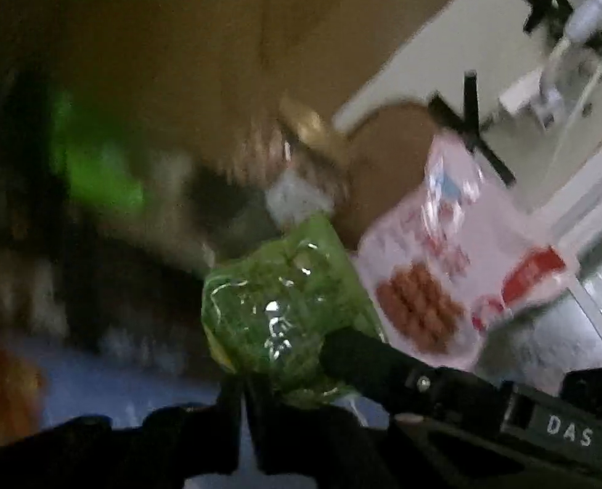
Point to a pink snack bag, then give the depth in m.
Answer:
(457, 255), 0.482 m

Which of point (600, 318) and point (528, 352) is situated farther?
point (528, 352)

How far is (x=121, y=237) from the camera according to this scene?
181 millimetres

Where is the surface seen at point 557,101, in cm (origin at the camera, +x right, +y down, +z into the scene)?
(29.1, -16.3, 44.1)

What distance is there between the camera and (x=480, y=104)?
1.651 feet

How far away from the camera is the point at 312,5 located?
36.6 centimetres

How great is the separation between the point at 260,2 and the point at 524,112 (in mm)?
329

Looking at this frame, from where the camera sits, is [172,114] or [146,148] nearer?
[146,148]

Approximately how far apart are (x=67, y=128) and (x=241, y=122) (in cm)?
21.6

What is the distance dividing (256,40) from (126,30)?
0.371ft

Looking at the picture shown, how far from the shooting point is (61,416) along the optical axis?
18.3 cm

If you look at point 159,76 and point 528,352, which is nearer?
point 159,76

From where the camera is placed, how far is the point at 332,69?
1.379ft

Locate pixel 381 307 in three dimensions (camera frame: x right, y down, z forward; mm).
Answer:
(93, 72, 522)

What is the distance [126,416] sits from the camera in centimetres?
21.2

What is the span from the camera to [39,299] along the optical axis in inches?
7.14

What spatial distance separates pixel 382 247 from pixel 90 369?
0.372 meters

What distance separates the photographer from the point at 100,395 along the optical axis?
0.209 m

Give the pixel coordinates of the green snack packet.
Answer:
(284, 311)
